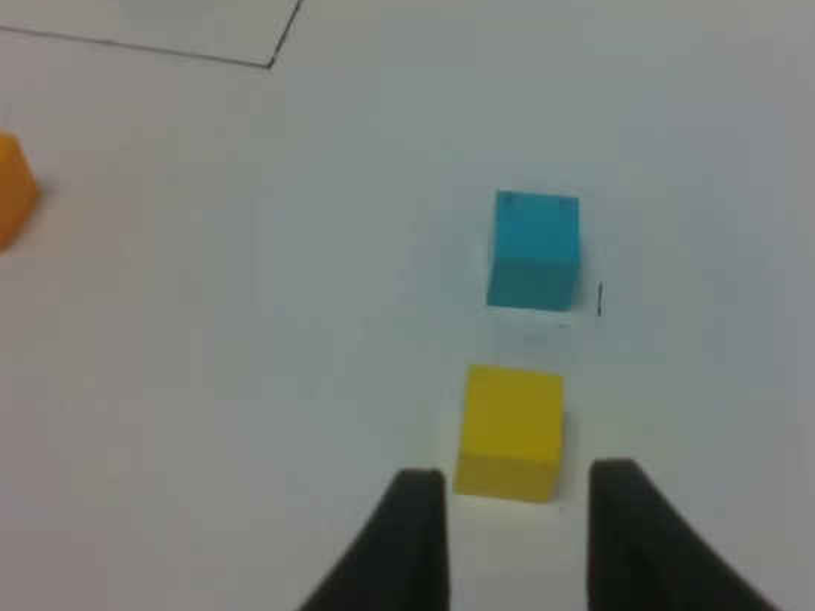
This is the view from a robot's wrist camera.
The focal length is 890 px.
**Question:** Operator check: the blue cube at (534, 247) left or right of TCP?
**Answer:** right

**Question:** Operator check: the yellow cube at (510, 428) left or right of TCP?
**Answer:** right

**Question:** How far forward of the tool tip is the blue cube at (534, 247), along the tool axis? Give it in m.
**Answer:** around 0.288 m

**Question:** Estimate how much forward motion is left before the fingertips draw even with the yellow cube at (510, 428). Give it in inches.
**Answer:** around 8.2 in

